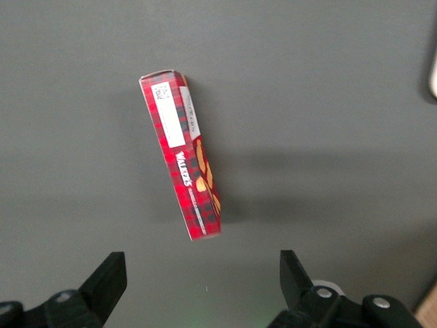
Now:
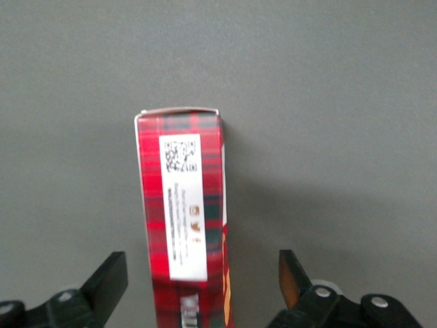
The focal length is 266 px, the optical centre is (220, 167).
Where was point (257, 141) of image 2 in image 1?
[205, 81]
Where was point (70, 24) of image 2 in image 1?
[86, 36]
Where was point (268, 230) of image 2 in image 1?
[223, 132]
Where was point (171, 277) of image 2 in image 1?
[168, 146]
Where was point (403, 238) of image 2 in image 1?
[298, 121]
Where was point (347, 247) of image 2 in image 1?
[269, 132]
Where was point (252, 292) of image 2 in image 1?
[223, 170]
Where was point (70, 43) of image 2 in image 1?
[88, 47]
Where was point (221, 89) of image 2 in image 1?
[178, 56]
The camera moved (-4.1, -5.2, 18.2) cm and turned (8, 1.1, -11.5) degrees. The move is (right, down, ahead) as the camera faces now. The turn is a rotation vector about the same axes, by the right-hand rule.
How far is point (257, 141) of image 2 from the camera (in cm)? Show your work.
In image 1: (205, 81)
Lens distortion: small
With the camera's turn undone = (205, 81) rotated by (-8, -1.1, 11.5) degrees = (214, 119)
Disparity in x = 214 - 257 = -43 px
Pixels from centre = 214 - 220 = -6 px
Depth = (focal length * move right - pixels from centre * move ahead) / disparity = (266 * (-4.1) - (-6) * 18.2) / (-43) = (-1090.6 - (-109.2)) / (-43) = -981.4 / (-43) = 22.8 cm
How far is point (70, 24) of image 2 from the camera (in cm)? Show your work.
In image 1: (86, 36)
Lens distortion: small
With the camera's turn undone = (86, 36) rotated by (-8, -1.1, 11.5) degrees = (112, 56)
Disparity in x = 112 - 70 = 42 px
Pixels from centre = 112 - 220 = -108 px
Depth = (focal length * move right - pixels from centre * move ahead) / disparity = (266 * (-4.1) - (-108) * 18.2) / 42 = (-1090.6 - (-1965.6)) / 42 = 875 / 42 = 20.8 cm
